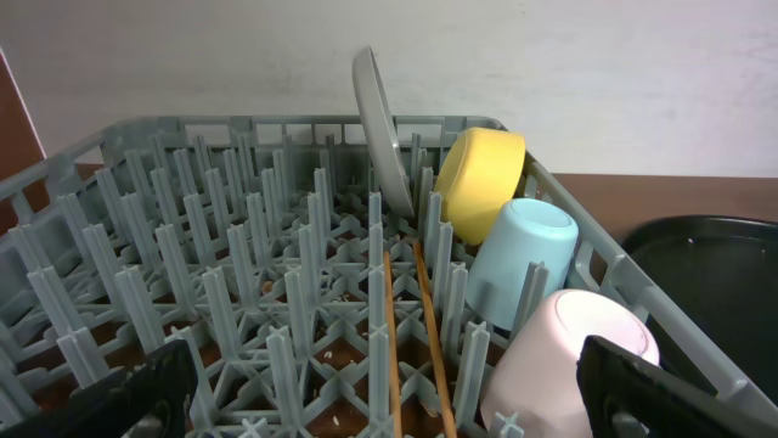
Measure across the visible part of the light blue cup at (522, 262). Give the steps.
Physical size ≈ 10.1 cm
Opposite edges: (493, 323), (552, 204)
Size in pixels = √((552 - 493)² + (323 - 204)²) = 133 px
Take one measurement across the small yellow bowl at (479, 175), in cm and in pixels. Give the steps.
Physical size ≈ 10.3 cm
Opposite edges: (456, 234), (498, 130)
Size in pixels = √((498 - 456)² + (234 - 130)²) = 112 px
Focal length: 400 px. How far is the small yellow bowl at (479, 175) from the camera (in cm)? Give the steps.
Distance = focal length × physical size / size in pixels = 400 × 10.3 / 112 = 36.8 cm
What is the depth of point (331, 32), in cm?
53.4
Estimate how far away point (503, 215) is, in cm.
29.3
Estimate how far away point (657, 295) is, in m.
0.223
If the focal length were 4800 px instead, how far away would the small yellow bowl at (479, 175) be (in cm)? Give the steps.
Distance = focal length × physical size / size in pixels = 4800 × 10.3 / 112 = 441.4 cm
